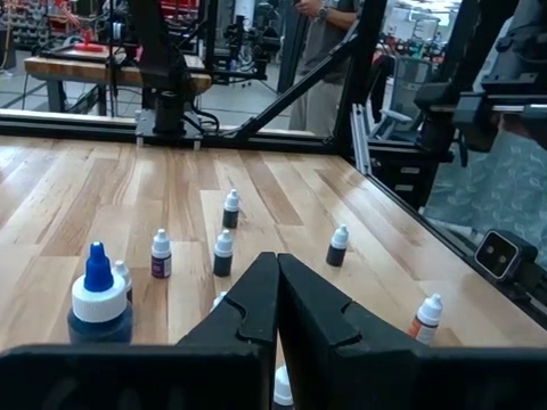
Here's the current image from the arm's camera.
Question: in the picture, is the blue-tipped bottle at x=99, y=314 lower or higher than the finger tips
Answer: lower

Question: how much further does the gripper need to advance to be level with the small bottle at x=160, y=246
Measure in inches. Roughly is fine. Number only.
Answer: 9

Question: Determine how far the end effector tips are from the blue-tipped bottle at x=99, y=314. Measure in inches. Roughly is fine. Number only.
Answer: 5

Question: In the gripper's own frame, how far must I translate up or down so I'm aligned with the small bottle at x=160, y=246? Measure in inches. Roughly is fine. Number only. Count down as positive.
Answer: 4

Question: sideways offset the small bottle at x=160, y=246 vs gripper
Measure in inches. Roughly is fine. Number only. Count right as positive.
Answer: -4

